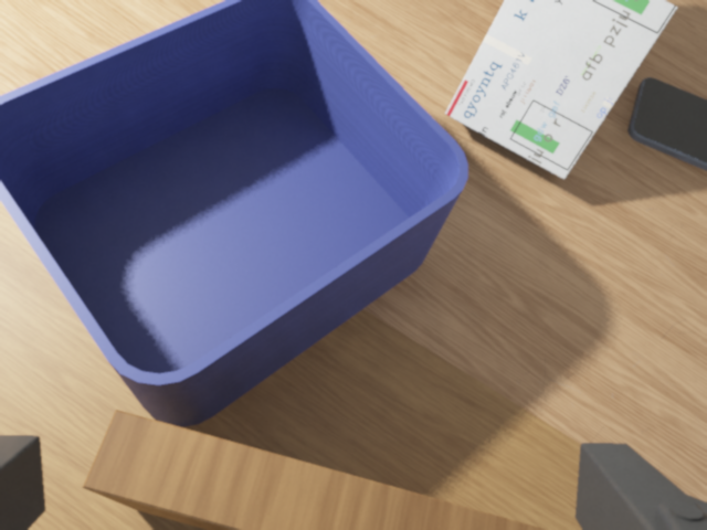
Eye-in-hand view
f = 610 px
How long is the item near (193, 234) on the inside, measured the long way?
around 222 millimetres
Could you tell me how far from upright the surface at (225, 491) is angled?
around 90°
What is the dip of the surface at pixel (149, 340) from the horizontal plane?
around 0°
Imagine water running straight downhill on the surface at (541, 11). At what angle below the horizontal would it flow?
around 53°
